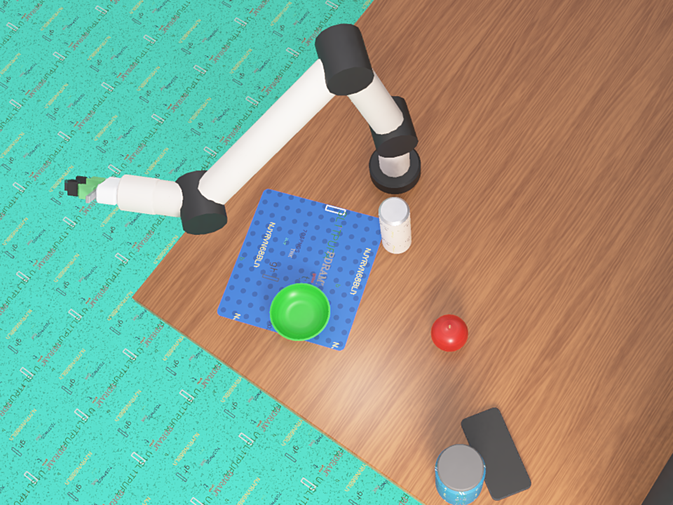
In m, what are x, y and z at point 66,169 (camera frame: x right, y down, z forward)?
(-0.719, -0.222, 2.746)

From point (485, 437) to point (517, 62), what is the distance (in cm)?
73.2

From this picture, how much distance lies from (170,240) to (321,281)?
2.930 feet

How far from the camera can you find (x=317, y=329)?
5.896ft

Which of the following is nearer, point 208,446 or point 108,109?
point 208,446

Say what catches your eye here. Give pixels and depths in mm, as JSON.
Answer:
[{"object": "can", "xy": [395, 224], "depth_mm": 1730}, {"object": "phone", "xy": [496, 454], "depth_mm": 1691}]

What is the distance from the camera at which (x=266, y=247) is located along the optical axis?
1.88 m

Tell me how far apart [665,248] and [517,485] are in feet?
1.64

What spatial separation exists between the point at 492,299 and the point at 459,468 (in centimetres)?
35.4

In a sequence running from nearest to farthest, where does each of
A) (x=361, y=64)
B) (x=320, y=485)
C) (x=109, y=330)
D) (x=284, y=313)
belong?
1. (x=361, y=64)
2. (x=284, y=313)
3. (x=320, y=485)
4. (x=109, y=330)

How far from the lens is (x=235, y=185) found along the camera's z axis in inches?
63.52

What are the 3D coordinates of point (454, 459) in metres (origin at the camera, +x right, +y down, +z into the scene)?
(0.180, 0.316, 1.568)

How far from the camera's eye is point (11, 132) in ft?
9.20

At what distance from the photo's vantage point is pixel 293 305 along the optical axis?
1.83m

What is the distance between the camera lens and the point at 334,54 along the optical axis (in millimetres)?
1505

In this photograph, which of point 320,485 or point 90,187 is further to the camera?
point 320,485

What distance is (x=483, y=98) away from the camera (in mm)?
1956

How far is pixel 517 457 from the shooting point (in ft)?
5.53
